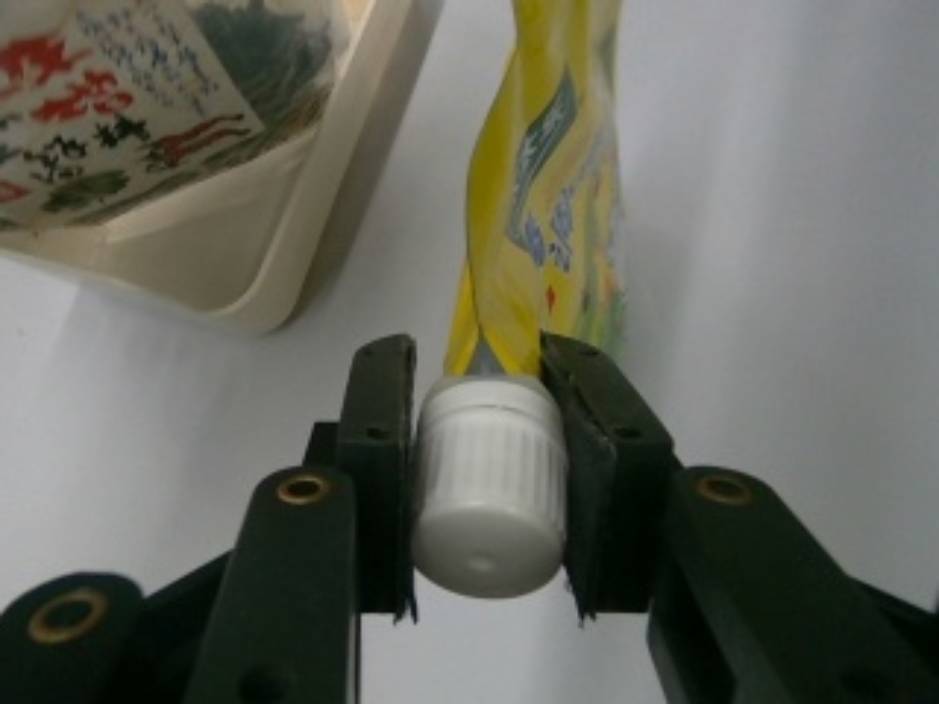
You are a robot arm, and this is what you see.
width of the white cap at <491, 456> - 1.8 centimeters
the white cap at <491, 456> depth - 8.1 centimeters
